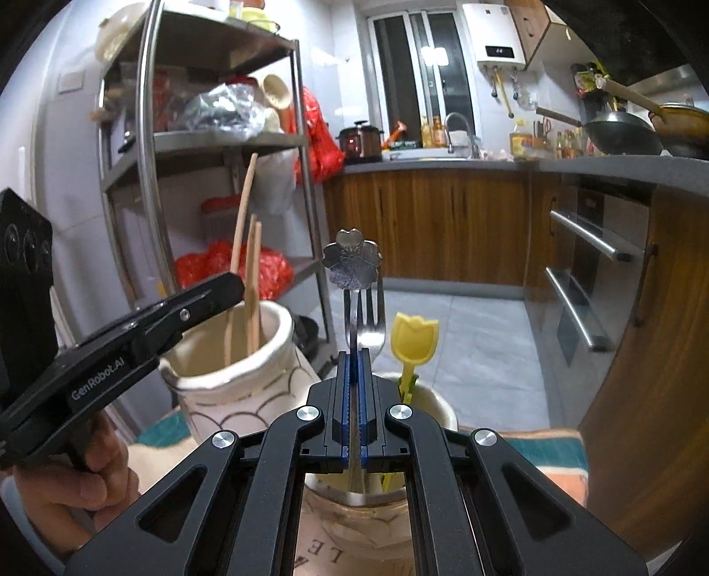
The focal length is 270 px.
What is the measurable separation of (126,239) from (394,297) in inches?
54.97

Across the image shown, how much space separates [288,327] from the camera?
0.444ft

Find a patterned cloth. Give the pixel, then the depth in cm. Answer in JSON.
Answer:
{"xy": [545, 448], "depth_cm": 17.8}

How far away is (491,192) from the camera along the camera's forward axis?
1.215 metres

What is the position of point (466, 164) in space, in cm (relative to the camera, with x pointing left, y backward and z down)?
(-56.9, -119.9, -65.6)

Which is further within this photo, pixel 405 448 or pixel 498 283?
pixel 498 283

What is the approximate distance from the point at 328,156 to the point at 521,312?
4.337 ft

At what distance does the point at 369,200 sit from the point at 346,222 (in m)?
0.209

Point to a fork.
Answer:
(370, 328)

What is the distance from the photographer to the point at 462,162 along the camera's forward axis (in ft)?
3.945

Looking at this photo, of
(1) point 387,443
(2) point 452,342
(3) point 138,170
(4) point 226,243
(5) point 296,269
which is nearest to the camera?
(1) point 387,443

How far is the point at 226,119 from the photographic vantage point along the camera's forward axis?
1.532 ft

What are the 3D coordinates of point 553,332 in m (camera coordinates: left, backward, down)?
(-0.712, -0.787, 0.143)

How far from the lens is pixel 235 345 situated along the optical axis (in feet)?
0.543

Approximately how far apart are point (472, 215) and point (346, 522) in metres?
1.464

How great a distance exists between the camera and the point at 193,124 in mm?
441

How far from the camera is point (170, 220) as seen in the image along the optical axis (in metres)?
0.726

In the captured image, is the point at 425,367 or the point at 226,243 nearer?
the point at 226,243

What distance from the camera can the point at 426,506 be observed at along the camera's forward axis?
4.2cm

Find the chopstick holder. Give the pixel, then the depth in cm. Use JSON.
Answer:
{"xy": [231, 381], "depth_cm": 10.3}

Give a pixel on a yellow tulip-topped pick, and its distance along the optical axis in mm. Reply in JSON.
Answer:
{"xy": [414, 339], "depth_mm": 126}
